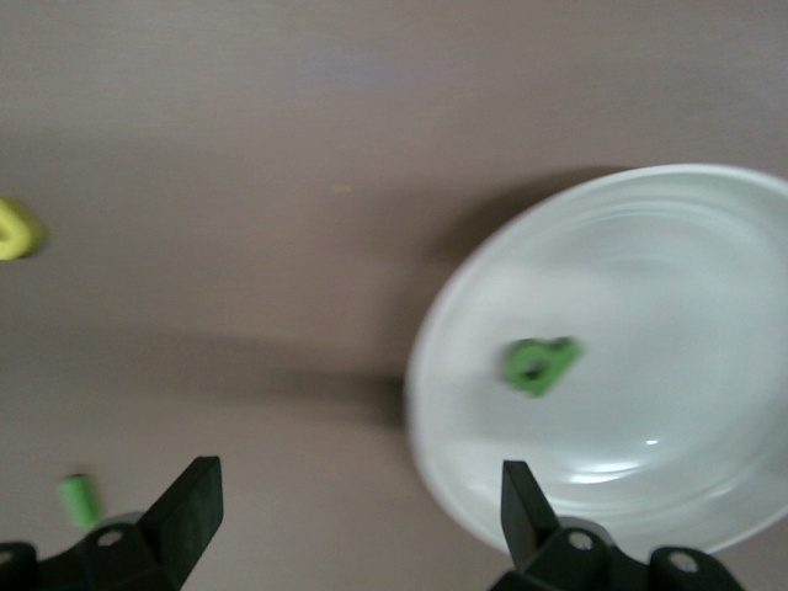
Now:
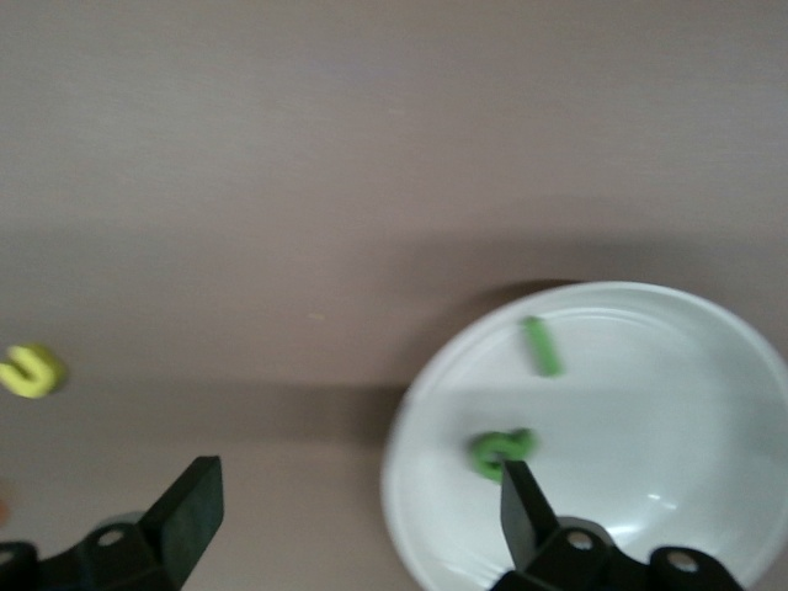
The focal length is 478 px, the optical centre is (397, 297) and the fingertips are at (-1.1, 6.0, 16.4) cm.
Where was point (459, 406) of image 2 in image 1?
[493, 314]
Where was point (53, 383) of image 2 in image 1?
[27, 248]
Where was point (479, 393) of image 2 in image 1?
[520, 295]
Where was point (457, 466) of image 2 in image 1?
[488, 378]
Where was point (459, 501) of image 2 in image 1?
[490, 416]
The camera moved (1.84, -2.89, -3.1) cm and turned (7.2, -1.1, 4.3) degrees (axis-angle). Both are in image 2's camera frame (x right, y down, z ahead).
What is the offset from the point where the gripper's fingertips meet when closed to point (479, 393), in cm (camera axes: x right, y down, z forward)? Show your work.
In image 1: (520, 295)
Lens distortion: small
With the camera's turn undone = (520, 295) rotated by (-7.2, 1.1, -4.3) degrees = (532, 346)
Parallax in x = 532 - 479 = 53 px
Pixels from centre = 532 - 397 = 135 px
Depth = (focal length · move right - pixels from centre · move ahead) / parallax = (478 · 1.84 - 135 · (-3.1)) / 53 = (879.52 - (-418.5)) / 53 = 1298.02 / 53 = 24.5 cm
Right of the camera = (x - centre x) · depth / focal length = (479 - 397) · 24.5 / 478 = 4.2 cm
Down from the camera = (y - centre y) · depth / focal length = (393 - 297) · 24.5 / 478 = 4.9 cm
Offset = (right, down, depth) - fingertips = (4.2, 4.9, 24.5) - (-1.1, 6.0, 16.4) = (5.3, -1.1, 8.1) cm
Between the fingers? no
